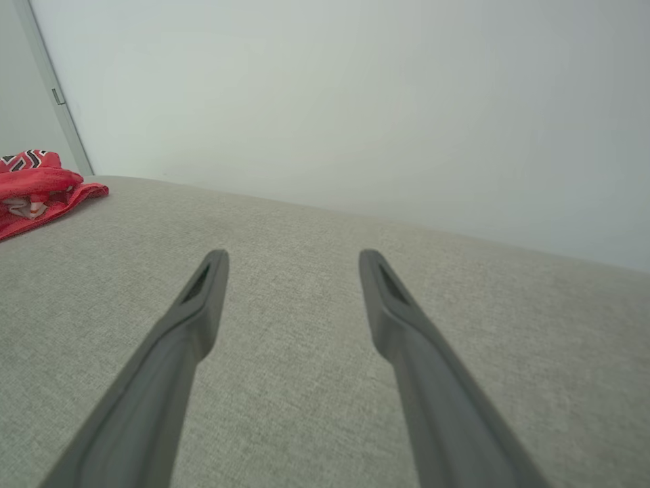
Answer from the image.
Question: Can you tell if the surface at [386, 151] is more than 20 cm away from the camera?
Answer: yes

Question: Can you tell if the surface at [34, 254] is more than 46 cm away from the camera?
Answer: no

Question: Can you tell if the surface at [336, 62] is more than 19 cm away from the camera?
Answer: yes

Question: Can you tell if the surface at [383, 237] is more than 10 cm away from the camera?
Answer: yes

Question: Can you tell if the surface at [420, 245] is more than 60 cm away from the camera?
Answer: no

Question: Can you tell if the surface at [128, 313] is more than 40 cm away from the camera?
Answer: no

